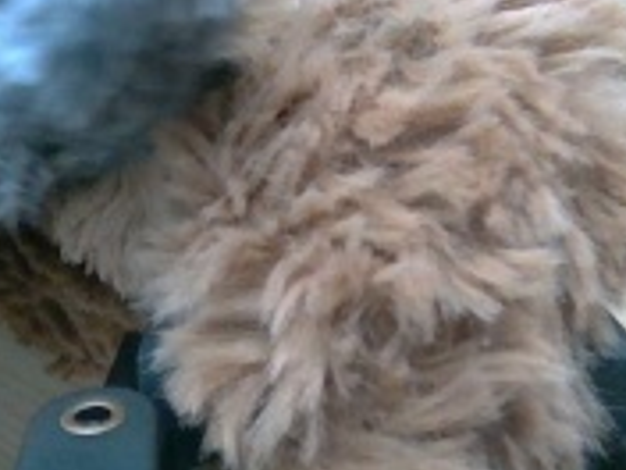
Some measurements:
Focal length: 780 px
Input: Point <193, 240> is how far from the camera? A rough figure will do. Spell it out.
Output: Seven centimetres
Input: Guess how far point <492, 439> is from the lens. A rough figure will do. Spell it out.
Output: Seven centimetres
Input: Give me the depth of point <76, 5>. A rough figure will do. Spell it out.
Output: Eight centimetres
Input: How far would I have to move to get from point <193, 240> to point <304, 443> in a straight line? A rough figure will do. Spell it out.
Output: Two centimetres
Input: How far back from the lens is point <510, 183>? A rough figure will do. Spell it out.
Output: Seven centimetres
Input: How far is point <293, 272> from where the picture was taken? A rough figure will do. Spell it out.
Output: Seven centimetres
Input: Find the depth of point <304, 443>. A rough figure will do. Spell it out.
Output: Seven centimetres
